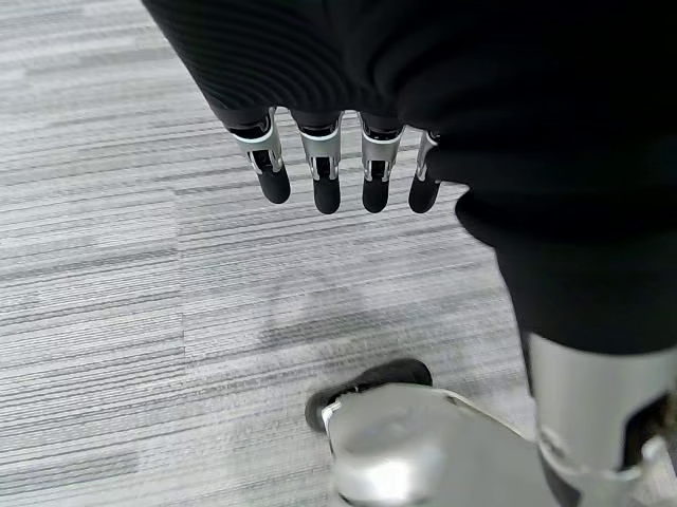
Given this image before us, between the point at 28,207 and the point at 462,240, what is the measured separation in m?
0.665

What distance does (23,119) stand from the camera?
530 mm

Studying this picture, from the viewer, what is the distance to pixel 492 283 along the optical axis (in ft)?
1.694

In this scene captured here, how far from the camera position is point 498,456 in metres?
0.225

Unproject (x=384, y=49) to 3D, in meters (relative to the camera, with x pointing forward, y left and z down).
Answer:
(0.058, -0.007, -0.039)

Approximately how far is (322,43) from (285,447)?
0.474 meters

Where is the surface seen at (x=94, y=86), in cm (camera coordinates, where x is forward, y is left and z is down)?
(55.7, 42.3, -31.5)

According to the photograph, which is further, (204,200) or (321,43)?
(204,200)

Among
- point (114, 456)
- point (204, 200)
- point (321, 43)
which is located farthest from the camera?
point (204, 200)

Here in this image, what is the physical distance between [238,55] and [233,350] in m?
0.448

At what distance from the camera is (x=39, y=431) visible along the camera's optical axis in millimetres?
428

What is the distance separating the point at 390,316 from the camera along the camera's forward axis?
1.619 feet

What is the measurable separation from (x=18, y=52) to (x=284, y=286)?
0.634 metres

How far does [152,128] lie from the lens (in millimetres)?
544

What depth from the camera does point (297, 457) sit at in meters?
0.439

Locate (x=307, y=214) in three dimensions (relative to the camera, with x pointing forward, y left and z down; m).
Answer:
(0.523, 0.061, -0.091)

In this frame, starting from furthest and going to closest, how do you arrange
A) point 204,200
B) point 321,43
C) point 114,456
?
point 204,200 > point 114,456 > point 321,43

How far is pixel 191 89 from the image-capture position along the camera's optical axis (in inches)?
22.40

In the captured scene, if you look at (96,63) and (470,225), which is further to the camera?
(96,63)

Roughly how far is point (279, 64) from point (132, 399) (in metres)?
0.509

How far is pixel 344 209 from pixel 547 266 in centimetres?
47.7

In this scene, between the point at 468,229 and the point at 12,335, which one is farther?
the point at 12,335

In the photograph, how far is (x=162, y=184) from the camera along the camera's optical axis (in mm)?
520
